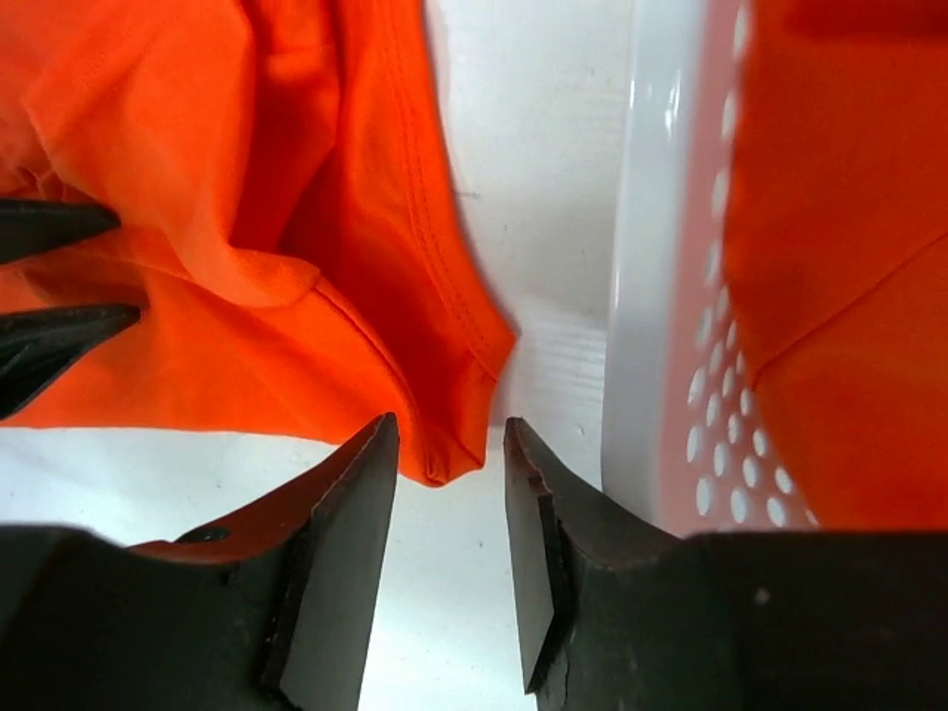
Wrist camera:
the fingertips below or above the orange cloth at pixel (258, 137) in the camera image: Below.
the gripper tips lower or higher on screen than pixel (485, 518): Higher.
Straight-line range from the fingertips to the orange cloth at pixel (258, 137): 12.0 centimetres.
